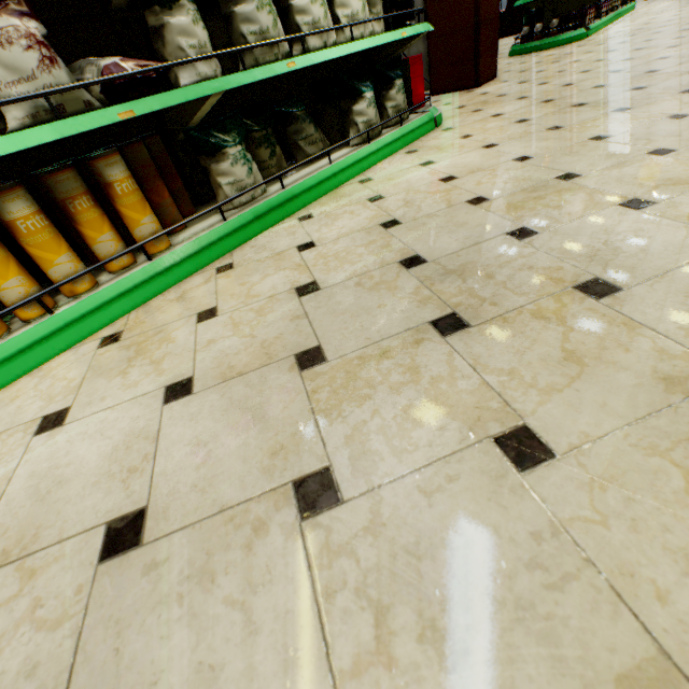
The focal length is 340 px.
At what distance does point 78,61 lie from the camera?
1.55 metres

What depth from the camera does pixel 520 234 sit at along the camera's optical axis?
137 centimetres

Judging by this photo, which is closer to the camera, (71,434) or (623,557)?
(623,557)

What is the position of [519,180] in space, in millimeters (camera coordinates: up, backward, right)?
(854, -1792, 910)

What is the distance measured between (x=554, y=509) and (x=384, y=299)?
805 mm

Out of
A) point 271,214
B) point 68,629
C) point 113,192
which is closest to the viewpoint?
point 68,629

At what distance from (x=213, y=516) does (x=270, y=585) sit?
0.68 ft

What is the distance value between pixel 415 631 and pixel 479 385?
1.70 feet

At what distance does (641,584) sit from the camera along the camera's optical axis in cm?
51

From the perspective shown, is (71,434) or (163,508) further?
(71,434)

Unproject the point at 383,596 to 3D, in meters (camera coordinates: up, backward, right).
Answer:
(-0.42, -0.57, 0.06)

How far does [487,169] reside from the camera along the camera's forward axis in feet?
6.66

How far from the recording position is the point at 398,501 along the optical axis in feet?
2.24

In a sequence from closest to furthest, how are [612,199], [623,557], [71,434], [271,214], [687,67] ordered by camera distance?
[623,557], [71,434], [612,199], [271,214], [687,67]

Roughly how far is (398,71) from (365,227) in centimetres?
194

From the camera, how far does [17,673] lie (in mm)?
606

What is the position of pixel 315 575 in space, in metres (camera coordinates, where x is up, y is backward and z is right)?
(-0.41, -0.62, -0.05)

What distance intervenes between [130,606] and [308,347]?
2.42 feet

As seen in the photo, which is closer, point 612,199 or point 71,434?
point 71,434

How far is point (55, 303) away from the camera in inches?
59.1

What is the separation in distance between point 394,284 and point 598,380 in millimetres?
712

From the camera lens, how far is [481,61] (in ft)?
14.3

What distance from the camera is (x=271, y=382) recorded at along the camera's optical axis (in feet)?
3.39
